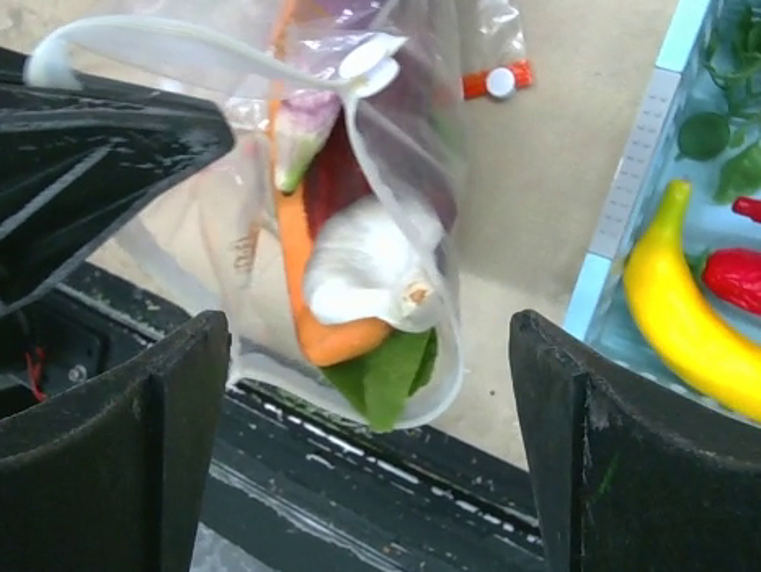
gripper approach offset of the green leaf = 3.6 cm
sideways alignment to the green leaf = right 0.7 cm
sideways offset of the red-orange zipper from fingertips = right 7.7 cm
fingertips to the red-orange zipper along approach axis = 21.6 cm
the zip-top bag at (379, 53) from gripper fingertips = 9.1 cm
